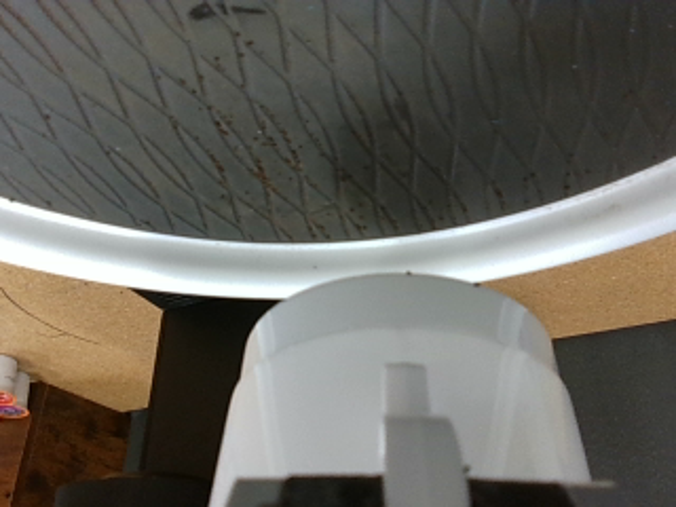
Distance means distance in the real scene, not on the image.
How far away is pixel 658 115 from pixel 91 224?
14.6 cm

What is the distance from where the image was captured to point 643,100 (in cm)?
14.1

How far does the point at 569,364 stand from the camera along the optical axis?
2.228ft

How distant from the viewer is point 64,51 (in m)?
0.132

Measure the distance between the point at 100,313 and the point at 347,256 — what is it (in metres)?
0.512

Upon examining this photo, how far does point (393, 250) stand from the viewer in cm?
18.6

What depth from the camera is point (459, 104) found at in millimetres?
142

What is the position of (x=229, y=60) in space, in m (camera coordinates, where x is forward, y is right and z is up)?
(0.133, -0.025, 0.039)

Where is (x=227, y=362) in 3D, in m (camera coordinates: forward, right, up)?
(0.506, -0.095, -0.086)

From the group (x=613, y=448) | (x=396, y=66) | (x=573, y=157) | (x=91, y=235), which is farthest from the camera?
(x=613, y=448)

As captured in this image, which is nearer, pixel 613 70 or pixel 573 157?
pixel 613 70

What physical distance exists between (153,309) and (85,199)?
0.477 m

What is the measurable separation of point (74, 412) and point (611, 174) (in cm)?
81.6

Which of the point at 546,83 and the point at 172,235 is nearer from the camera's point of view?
the point at 546,83

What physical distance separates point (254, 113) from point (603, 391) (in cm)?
60.5

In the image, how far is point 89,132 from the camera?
0.151m

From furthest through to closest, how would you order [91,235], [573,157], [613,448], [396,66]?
[613,448]
[91,235]
[573,157]
[396,66]

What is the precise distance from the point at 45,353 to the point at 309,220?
64.2 cm

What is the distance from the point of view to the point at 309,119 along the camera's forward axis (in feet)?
0.482

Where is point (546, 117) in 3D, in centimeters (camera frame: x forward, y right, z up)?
(14.5, 4.4, 3.0)

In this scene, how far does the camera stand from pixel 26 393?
2.510 ft

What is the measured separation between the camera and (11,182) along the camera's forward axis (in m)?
0.166

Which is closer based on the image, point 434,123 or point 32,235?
point 434,123
